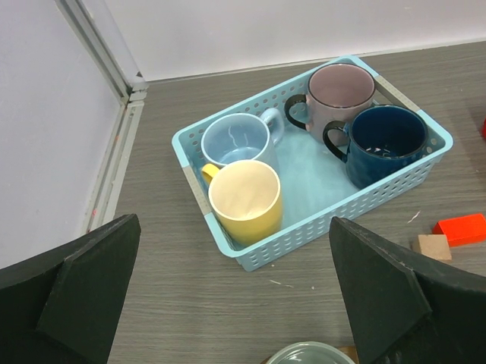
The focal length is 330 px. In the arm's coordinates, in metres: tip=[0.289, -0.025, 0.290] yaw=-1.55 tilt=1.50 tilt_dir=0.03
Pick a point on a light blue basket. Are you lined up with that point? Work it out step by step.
Light blue basket: pixel (320, 196)
Spot straight below the gripper: (278, 340)
Offset right in the picture ~ 0.073 m
Offset up in the picture ~ 0.178 m
Picture right, in the arm's axes = (cos(yaw), sin(yaw)) = (cos(-1.55), sin(-1.55)) = (0.021, -1.000)
Picture up, in the arm's axes = (-sin(yaw), cos(yaw)) = (1.000, 0.021)
Move = offset right * picture right + offset up * picture up = 0.073 * (0.021, -1.000) + 0.178 * (1.000, 0.021) = (0.180, -0.069) m
New position = tip + move = (0.289, -0.025) + (0.180, -0.069) = (0.469, -0.094) m
Length of the move = sqrt(0.180**2 + (-0.069)**2) = 0.193 m
Lined up (within 0.02 m)? 0.193 >= 0.02, so no
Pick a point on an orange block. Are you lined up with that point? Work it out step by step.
Orange block: pixel (465, 230)
Spot straight below the gripper: (278, 340)
Offset right in the picture ~ 0.223 m
Offset up in the picture ~ 0.099 m
Picture right, in the arm's axes = (cos(yaw), sin(yaw)) = (cos(-1.55), sin(-1.55)) = (0.021, -1.000)
Picture up, in the arm's axes = (-sin(yaw), cos(yaw)) = (1.000, 0.021)
Move = offset right * picture right + offset up * picture up = 0.223 * (0.021, -1.000) + 0.099 * (1.000, 0.021) = (0.104, -0.221) m
New position = tip + move = (0.289, -0.025) + (0.104, -0.221) = (0.393, -0.246) m
Length of the move = sqrt(0.104**2 + (-0.221)**2) = 0.244 m
Lined up (within 0.02 m)? 0.244 >= 0.02, so no
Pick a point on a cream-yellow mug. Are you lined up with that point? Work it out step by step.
Cream-yellow mug: pixel (244, 189)
Spot straight below the gripper: (278, 340)
Offset right in the picture ~ -0.020 m
Offset up in the picture ~ 0.142 m
Picture right, in the arm's axes = (cos(yaw), sin(yaw)) = (cos(-1.55), sin(-1.55)) = (0.021, -1.000)
Picture up, in the arm's axes = (-sin(yaw), cos(yaw)) = (1.000, 0.021)
Move = offset right * picture right + offset up * picture up = -0.020 * (0.021, -1.000) + 0.142 * (1.000, 0.021) = (0.142, 0.023) m
New position = tip + move = (0.289, -0.025) + (0.142, 0.023) = (0.431, -0.002) m
Length of the move = sqrt(0.142**2 + 0.023**2) = 0.144 m
Lined up (within 0.02 m)? 0.144 >= 0.02, so no
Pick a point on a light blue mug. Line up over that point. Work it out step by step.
Light blue mug: pixel (242, 136)
Spot straight below the gripper: (278, 340)
Offset right in the picture ~ -0.026 m
Offset up in the picture ~ 0.253 m
Picture right, in the arm's axes = (cos(yaw), sin(yaw)) = (cos(-1.55), sin(-1.55)) = (0.021, -1.000)
Picture up, in the arm's axes = (-sin(yaw), cos(yaw)) = (1.000, 0.021)
Move = offset right * picture right + offset up * picture up = -0.026 * (0.021, -1.000) + 0.253 * (1.000, 0.021) = (0.252, 0.031) m
New position = tip + move = (0.289, -0.025) + (0.252, 0.031) = (0.541, 0.006) m
Length of the move = sqrt(0.252**2 + 0.031**2) = 0.254 m
Lined up to begin with (within 0.02 m)? 0.254 >= 0.02, so no
